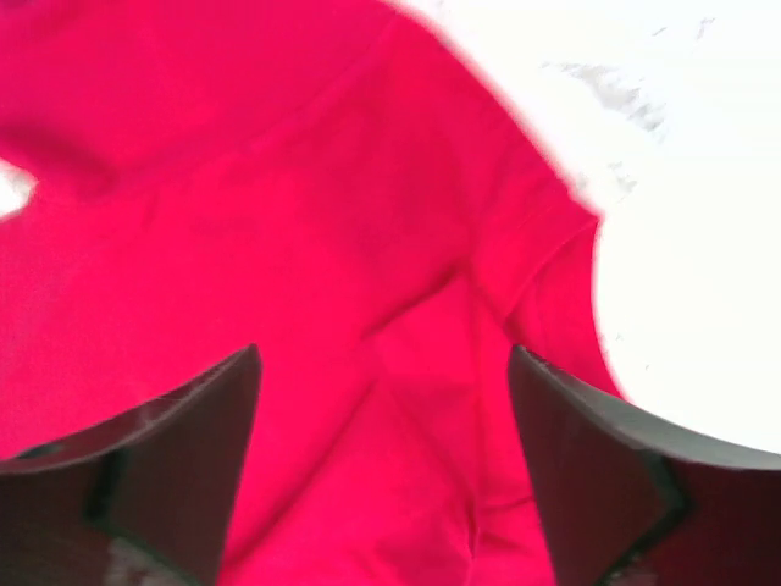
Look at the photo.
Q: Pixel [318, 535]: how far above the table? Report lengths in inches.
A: It's 0 inches up.
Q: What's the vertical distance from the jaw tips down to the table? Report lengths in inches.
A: The tips are 4 inches up.
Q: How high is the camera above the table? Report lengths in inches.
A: It's 10 inches up.
